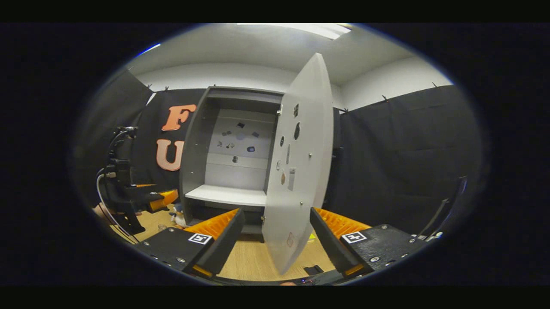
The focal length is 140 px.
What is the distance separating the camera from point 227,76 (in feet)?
3.981

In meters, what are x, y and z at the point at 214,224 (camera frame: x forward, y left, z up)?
(0.099, 0.054, -0.067)

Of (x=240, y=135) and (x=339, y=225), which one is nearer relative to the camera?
(x=339, y=225)

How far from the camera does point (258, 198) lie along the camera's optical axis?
2.185 ft

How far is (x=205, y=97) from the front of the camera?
526 millimetres

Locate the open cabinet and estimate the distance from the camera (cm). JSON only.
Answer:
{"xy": [227, 195], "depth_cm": 64.7}

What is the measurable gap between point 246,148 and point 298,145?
2.077ft

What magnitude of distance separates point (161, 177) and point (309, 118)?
1243 millimetres

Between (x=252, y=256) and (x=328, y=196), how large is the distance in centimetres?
83.8

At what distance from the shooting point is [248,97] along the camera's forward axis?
604 millimetres

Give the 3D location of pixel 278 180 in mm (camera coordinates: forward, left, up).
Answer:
(395, -8, -74)

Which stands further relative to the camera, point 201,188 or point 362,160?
point 362,160

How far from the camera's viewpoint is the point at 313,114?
20.9cm

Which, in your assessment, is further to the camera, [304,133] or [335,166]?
[335,166]

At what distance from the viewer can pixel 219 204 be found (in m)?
0.817

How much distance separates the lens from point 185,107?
0.923m

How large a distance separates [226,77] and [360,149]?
160.0 centimetres

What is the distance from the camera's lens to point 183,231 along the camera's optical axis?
68 millimetres
